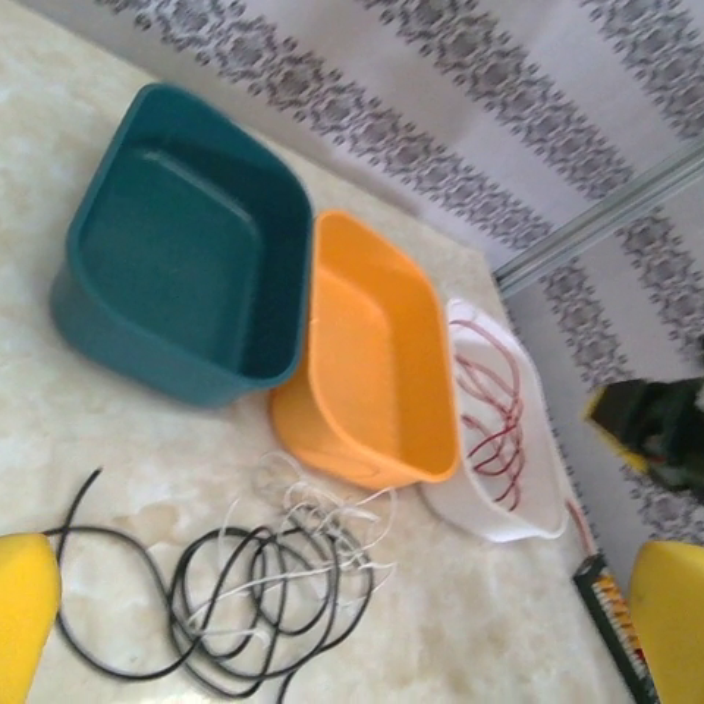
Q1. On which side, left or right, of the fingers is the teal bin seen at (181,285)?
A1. Left

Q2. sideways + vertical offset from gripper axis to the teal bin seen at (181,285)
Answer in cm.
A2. Left by 12.4 cm; down by 7.2 cm

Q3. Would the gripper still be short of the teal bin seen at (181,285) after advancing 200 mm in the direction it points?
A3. Yes

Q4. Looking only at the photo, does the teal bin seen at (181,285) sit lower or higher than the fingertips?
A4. Higher

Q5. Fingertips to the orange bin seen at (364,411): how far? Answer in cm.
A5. ~42.5 cm

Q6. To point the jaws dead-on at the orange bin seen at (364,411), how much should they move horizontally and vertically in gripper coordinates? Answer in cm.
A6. Right by 1.9 cm; down by 19.9 cm

